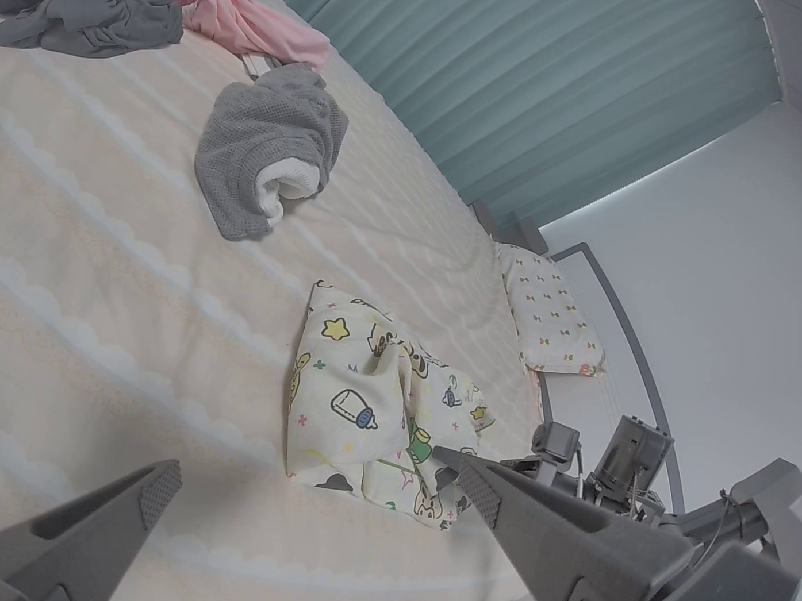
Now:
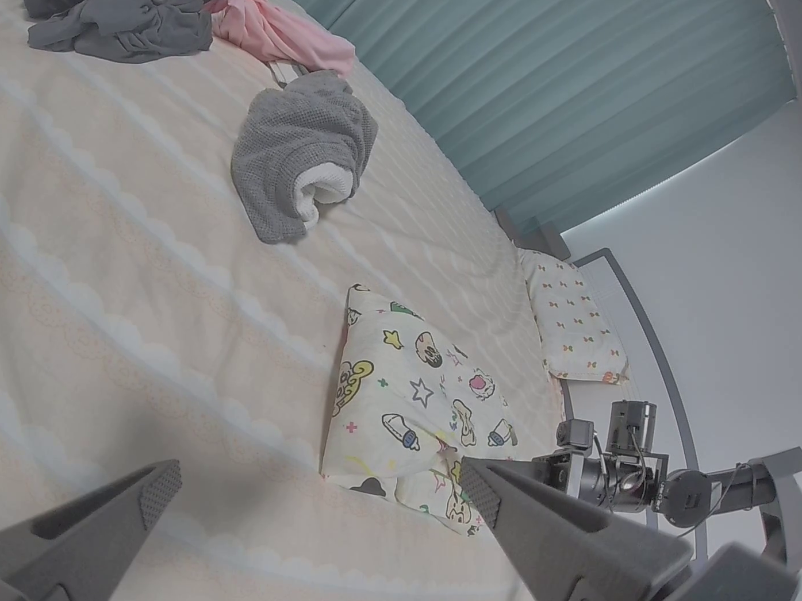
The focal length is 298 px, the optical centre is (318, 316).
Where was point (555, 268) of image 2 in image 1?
[532, 262]
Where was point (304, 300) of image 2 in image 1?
[267, 298]
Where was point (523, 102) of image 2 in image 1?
[503, 98]
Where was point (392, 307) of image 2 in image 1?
[354, 303]
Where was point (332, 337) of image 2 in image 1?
[296, 335]
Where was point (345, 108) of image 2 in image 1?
[312, 102]
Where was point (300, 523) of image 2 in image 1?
[263, 522]
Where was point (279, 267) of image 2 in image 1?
[242, 264]
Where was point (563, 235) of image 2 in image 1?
[541, 229]
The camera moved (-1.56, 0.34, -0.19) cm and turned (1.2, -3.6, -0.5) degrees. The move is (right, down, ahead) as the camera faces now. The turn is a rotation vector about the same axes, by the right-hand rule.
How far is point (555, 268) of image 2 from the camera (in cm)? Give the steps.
Match in image 1: (532, 262)
Lens distortion: too large to triangulate
Depth by eye ≈ 112.2 cm
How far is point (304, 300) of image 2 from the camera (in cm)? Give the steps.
Match in image 1: (267, 298)
Lens distortion: small
With the camera's turn undone = (267, 298) rotated by (-1.2, 3.6, 0.5) degrees = (286, 304)
Parallax in x = 286 - 304 = -18 px
Pixels from centre = 286 - 318 = -32 px
Depth = (focal length * move right - pixels from centre * move ahead) / parallax = (298 * (-1.56) - (-32) * (-0.19)) / (-18) = (-464.88 - 6.08) / (-18) = -470.96 / (-18) = 26.2 cm
